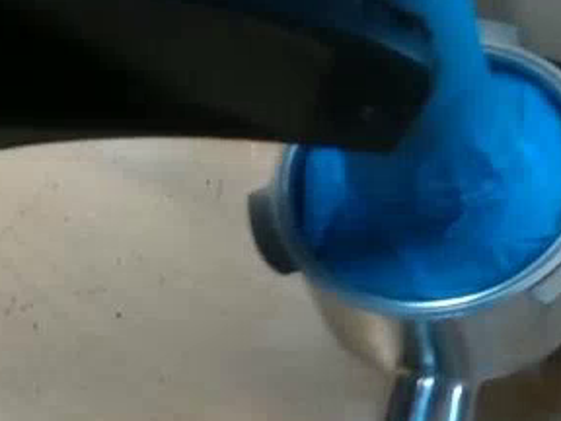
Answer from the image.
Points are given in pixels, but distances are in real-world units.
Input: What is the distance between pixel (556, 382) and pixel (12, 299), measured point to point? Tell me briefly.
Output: Approximately 133 millimeters.
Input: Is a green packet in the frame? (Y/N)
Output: N
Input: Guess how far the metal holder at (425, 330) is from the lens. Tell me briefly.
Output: Depth: 194 millimeters.
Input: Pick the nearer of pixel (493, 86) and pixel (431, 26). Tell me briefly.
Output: It's pixel (431, 26).
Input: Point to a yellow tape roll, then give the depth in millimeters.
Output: I don't see any yellow tape roll in this image.
